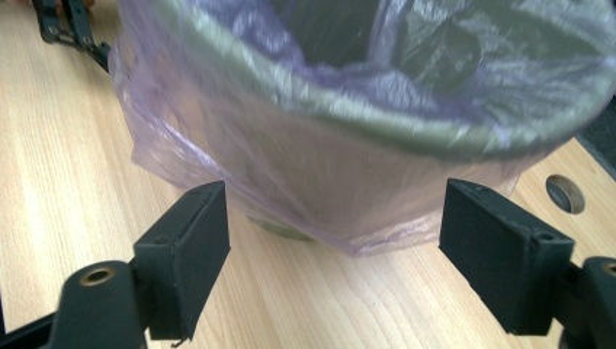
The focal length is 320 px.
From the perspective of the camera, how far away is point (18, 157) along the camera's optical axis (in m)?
0.26

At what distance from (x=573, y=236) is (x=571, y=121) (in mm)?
316

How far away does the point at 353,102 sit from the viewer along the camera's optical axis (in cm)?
9.1

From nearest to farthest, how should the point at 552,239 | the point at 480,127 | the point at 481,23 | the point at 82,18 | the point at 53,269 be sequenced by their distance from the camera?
the point at 552,239 → the point at 480,127 → the point at 481,23 → the point at 53,269 → the point at 82,18

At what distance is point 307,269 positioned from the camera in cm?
26.3

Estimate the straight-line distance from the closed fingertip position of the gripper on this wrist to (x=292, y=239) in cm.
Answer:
16.8

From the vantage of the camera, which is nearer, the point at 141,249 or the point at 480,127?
the point at 141,249

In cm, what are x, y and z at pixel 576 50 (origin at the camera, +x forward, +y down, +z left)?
(13.3, -5.3, -11.4)

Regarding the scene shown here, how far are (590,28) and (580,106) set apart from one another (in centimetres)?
5.1

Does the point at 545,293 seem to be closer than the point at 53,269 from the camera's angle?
Yes

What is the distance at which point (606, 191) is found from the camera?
0.38 meters

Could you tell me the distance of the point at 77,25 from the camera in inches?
10.55

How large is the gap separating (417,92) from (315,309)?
17.9 centimetres

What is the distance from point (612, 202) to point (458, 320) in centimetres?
26.9

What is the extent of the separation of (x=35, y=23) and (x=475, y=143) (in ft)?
1.38

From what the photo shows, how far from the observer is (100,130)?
0.923 feet

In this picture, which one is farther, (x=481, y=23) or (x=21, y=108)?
(x=21, y=108)

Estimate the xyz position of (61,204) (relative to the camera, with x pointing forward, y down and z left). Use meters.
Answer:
(0.247, 0.024, 0.194)

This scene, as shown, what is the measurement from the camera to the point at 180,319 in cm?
6.7

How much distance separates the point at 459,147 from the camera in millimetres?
93

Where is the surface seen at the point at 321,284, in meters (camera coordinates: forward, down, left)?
(0.260, 0.090, -0.012)

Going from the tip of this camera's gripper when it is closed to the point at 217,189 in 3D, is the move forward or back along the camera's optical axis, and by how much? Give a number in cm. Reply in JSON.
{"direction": "back", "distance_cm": 2.2}

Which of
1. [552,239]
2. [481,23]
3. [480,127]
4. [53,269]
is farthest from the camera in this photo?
[53,269]

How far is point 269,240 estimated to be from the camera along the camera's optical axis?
26.8cm

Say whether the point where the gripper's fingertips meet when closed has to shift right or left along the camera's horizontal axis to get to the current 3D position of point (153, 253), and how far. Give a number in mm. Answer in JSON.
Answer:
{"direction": "left", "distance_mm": 40}

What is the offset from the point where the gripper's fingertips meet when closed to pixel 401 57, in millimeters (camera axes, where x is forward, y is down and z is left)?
(62, -71, -43)

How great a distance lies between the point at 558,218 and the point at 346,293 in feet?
0.86
